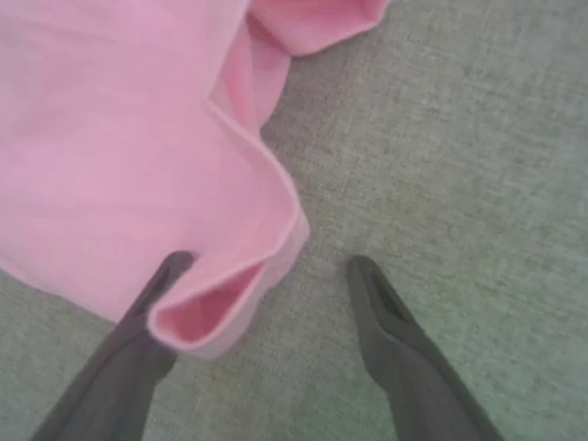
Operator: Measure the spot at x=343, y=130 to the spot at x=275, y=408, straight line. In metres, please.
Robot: That's roughly 0.072m.
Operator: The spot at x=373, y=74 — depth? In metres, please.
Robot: The spot at x=373, y=74 sits about 0.098m away.
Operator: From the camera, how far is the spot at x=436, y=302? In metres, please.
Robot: Estimated at 0.091m.
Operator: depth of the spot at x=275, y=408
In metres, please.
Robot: Maybe 0.099m.
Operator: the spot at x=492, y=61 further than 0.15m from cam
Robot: no
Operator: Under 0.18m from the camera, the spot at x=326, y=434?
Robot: yes
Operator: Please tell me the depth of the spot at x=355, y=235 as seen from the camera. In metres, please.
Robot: 0.095m.
